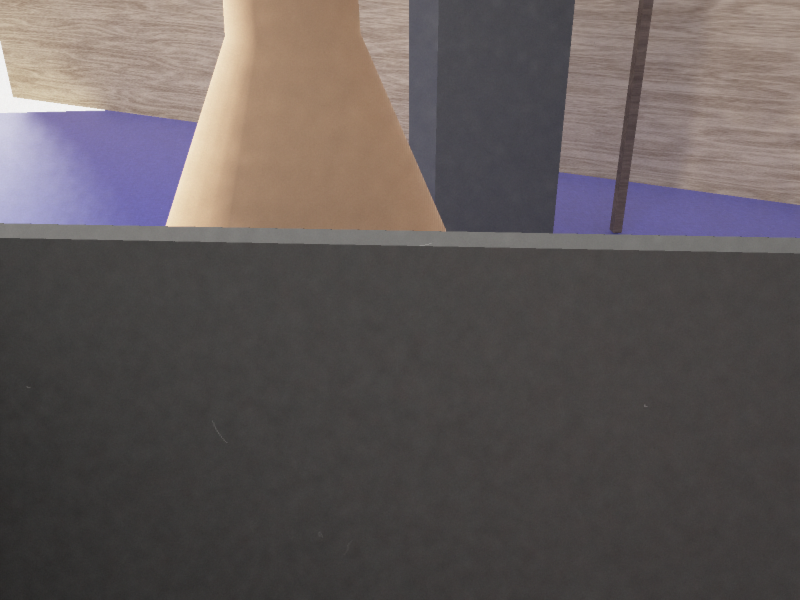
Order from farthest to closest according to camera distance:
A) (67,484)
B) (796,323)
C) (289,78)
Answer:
(289,78), (67,484), (796,323)

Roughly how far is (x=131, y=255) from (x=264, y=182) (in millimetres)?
65

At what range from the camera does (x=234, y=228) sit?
0.105 m

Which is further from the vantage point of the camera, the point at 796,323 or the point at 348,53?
the point at 348,53

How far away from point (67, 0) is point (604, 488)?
4.872 m

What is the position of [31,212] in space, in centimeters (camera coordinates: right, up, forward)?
(-137.2, 32.6, 274.4)

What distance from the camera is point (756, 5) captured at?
2621mm

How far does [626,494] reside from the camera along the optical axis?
0.378 feet

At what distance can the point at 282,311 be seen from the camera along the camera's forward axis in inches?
4.11

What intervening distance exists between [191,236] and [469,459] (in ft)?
0.175

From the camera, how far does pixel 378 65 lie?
11.262 feet

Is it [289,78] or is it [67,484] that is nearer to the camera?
[67,484]

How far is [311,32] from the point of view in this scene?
162 millimetres

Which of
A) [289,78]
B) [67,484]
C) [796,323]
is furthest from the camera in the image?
[289,78]

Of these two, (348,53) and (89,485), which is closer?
(89,485)

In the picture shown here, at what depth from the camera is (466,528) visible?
0.394 ft

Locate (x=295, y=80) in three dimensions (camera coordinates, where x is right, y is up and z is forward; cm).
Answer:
(-2.3, 4.8, 16.2)

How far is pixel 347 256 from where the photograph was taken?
0.329ft

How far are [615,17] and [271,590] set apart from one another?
308.5cm

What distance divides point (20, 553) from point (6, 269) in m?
0.055

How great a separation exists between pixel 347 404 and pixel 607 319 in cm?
4.0

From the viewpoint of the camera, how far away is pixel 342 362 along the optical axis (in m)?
0.108

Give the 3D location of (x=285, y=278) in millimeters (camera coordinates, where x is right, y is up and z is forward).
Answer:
(-16, 3, 102)
